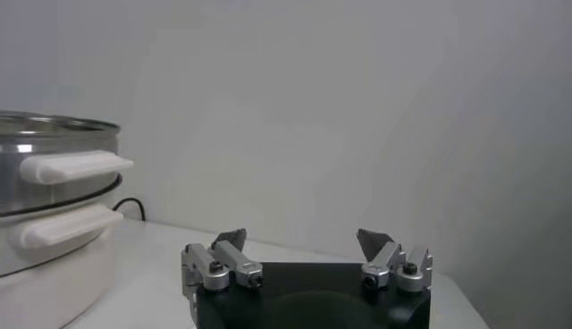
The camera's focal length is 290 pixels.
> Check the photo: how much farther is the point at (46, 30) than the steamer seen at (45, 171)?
Roughly 38.5 cm.
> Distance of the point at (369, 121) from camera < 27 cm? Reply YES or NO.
NO
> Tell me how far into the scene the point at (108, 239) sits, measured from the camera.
38.0 cm from the camera.
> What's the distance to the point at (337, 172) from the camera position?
About 55.3 cm.
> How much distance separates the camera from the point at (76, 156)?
Roughly 27.9 cm.
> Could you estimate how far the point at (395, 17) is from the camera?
The camera is 49.4 cm from the point at (395, 17).
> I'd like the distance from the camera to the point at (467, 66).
The point at (467, 66) sits about 48.3 cm away.
